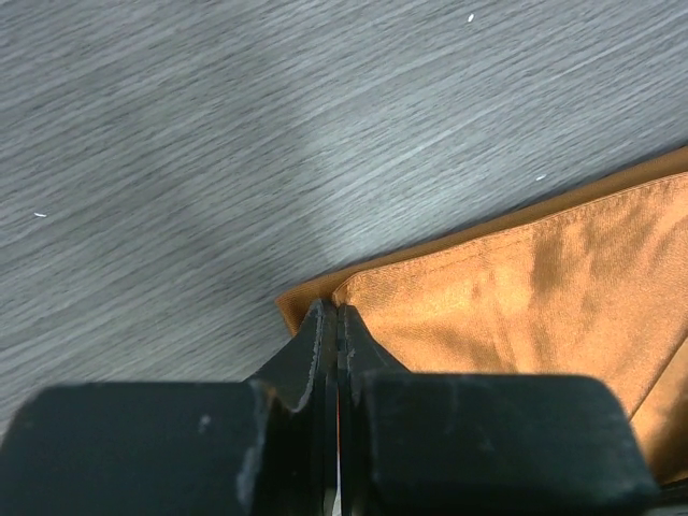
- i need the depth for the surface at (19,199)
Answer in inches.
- Looks like 5.0 inches.
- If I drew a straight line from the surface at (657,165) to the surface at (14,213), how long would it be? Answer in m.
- I'd say 0.235 meters.
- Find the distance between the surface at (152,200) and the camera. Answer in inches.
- The surface at (152,200) sits about 5.3 inches away.
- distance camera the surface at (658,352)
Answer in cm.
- Looks like 19.9 centimeters.
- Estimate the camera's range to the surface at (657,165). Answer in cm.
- Somewhere near 17.2 centimeters.
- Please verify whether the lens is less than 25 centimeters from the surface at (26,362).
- yes
